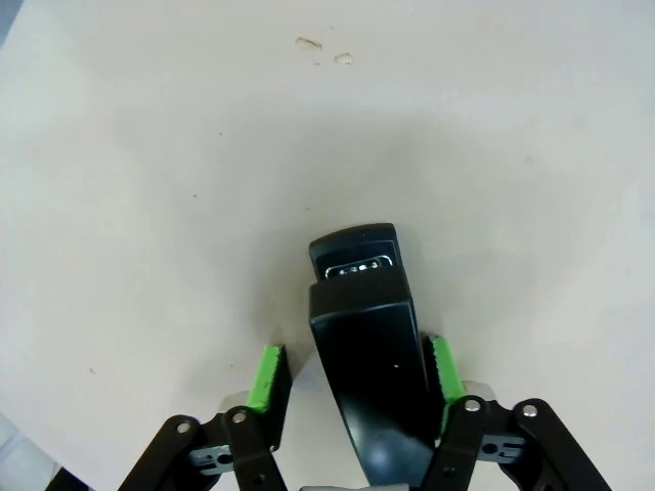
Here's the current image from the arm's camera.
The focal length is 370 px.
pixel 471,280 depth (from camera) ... 5.6 inches
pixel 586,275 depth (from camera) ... 5.5 inches
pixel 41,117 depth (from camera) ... 5.2 inches
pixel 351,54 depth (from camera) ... 4.9 inches
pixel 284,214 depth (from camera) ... 5.5 inches
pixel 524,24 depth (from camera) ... 4.5 inches
